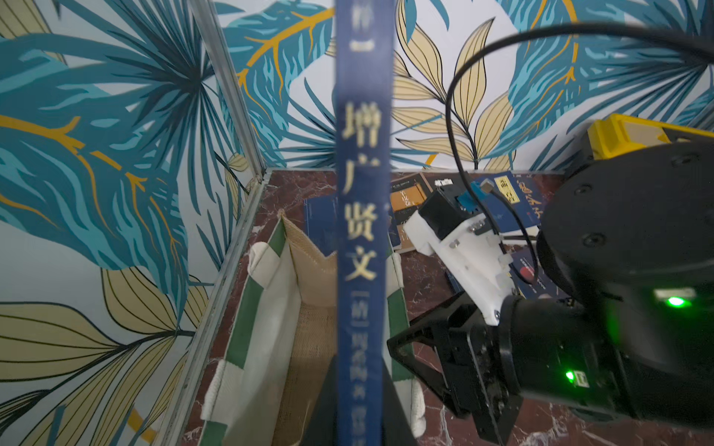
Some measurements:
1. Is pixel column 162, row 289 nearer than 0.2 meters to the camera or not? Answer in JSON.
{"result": false}
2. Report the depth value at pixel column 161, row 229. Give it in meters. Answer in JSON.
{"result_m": 0.406}
